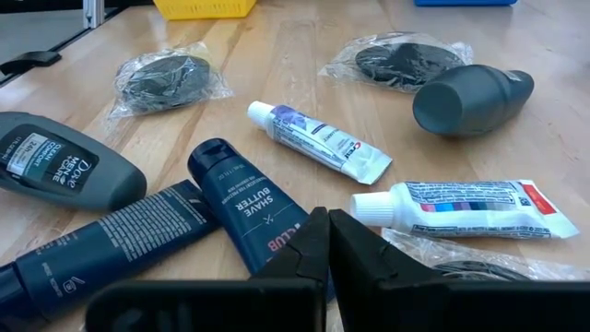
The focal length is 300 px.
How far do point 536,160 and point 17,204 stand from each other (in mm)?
323

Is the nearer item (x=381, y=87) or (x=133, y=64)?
(x=381, y=87)

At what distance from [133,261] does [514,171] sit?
214 mm

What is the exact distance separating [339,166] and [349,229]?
9.5cm

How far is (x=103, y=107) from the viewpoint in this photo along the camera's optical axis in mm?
266

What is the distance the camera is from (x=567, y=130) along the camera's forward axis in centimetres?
20.3

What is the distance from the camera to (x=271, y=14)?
433mm

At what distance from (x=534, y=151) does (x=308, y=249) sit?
7.56 inches

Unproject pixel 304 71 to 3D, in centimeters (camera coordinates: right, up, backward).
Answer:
(0.9, 9.6, -29.2)

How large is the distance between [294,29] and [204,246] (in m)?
0.319

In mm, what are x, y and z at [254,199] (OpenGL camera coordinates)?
(-20, -15, -147)

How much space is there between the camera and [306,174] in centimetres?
18.8

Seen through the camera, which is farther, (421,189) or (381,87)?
(381,87)

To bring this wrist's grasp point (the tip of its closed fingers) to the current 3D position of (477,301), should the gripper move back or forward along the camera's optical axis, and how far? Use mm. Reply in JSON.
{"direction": "back", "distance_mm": 74}

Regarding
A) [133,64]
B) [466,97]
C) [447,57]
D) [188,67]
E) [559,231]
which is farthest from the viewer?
[133,64]

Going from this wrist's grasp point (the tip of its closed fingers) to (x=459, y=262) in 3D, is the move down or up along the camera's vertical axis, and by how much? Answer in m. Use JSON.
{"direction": "down", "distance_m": 0.023}

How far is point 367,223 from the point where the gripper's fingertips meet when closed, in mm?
47

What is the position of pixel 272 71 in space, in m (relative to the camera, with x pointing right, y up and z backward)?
(-0.023, 0.097, -0.297)

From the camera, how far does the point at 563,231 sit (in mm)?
141

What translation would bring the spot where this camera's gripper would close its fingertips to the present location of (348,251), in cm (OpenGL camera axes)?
(0.3, -0.2, 3.2)

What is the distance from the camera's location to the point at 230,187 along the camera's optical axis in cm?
15.2

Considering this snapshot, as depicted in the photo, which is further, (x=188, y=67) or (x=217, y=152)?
(x=188, y=67)

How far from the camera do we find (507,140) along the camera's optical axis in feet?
0.655

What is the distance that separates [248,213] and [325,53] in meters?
0.235

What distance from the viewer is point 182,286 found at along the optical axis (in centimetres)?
3.5

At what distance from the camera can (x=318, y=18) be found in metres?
0.407

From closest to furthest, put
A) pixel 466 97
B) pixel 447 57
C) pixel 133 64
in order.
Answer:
pixel 466 97
pixel 447 57
pixel 133 64
